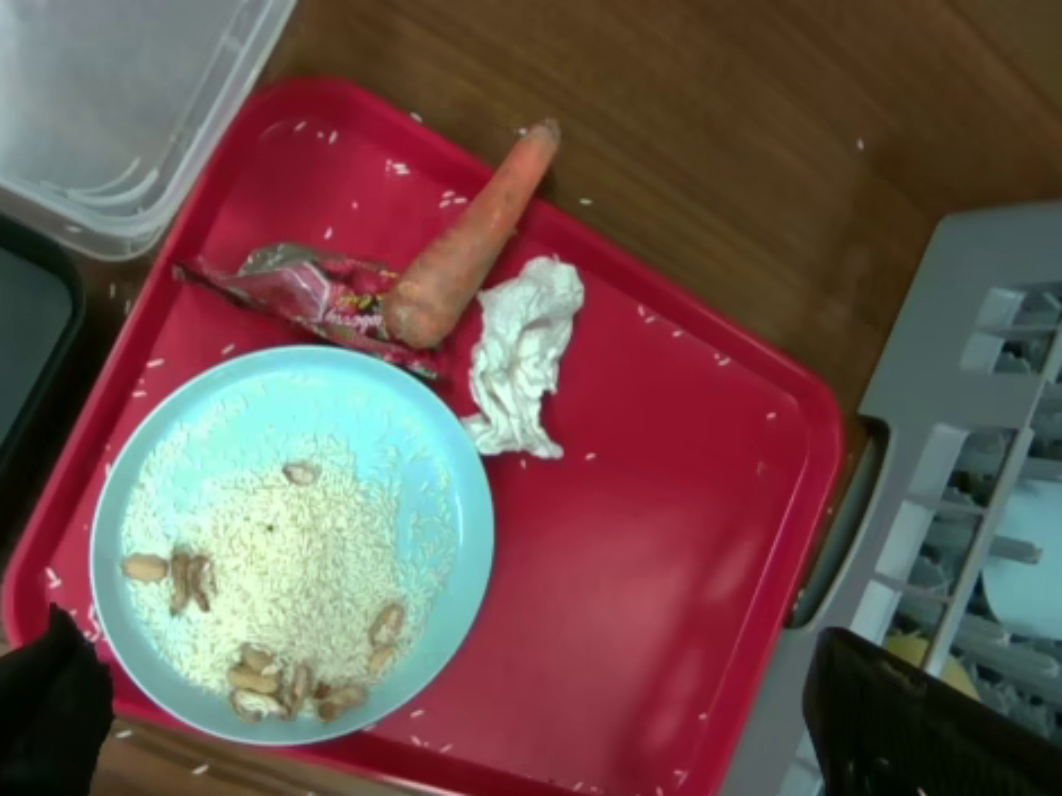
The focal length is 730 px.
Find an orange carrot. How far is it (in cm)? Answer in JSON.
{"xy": [467, 226], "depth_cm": 34.4}
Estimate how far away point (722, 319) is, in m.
0.42
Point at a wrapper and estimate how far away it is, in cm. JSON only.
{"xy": [298, 287], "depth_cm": 34.1}
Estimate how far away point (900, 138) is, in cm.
48.8
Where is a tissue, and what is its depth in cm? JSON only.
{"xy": [521, 359], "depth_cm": 36.1}
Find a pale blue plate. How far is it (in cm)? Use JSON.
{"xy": [409, 440], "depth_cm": 36.1}
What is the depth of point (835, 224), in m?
0.47
